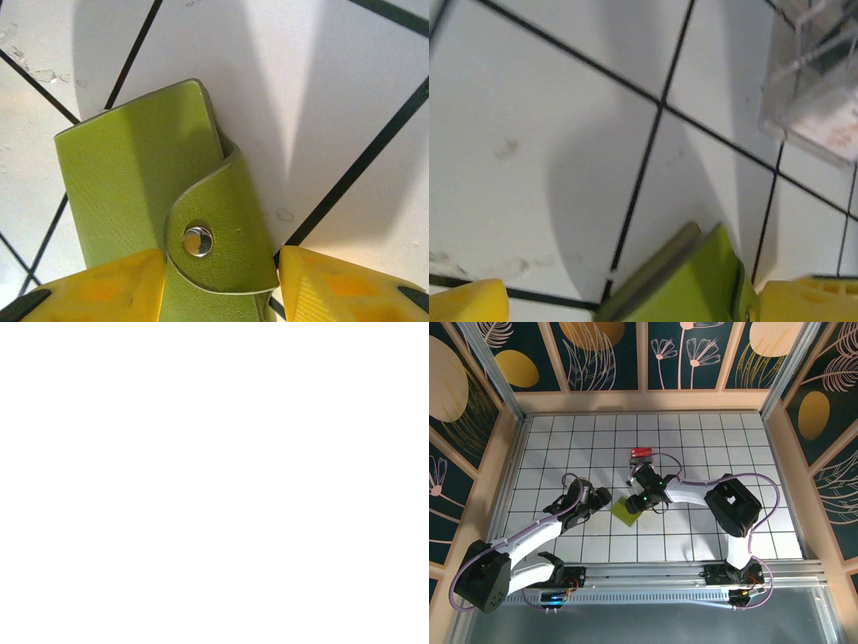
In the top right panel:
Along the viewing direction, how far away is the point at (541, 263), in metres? 0.138 m
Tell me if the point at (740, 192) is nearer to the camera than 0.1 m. no
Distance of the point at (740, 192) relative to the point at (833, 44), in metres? 0.095 m
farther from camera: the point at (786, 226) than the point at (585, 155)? yes
